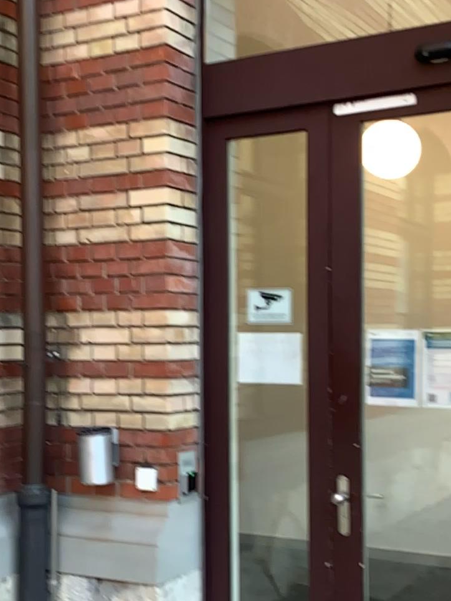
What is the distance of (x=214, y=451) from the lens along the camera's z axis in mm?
4197

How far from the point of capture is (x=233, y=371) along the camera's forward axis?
4.18 metres

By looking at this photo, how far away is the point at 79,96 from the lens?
13.7 ft

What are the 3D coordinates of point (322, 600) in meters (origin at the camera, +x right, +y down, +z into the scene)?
(0.38, 1.19, 3.89)

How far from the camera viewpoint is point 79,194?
13.6 ft

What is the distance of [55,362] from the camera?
420 centimetres

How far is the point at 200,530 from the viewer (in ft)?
13.6

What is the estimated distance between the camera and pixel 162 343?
3.99 metres

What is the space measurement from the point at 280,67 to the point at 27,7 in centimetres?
113

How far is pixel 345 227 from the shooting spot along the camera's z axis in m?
3.94

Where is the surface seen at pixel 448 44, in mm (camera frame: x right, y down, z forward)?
(821, -943, 3703)

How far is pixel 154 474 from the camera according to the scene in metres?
3.94

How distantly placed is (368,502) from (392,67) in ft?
5.54

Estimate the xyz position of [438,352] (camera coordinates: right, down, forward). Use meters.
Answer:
(0.81, 0.20, 3.78)
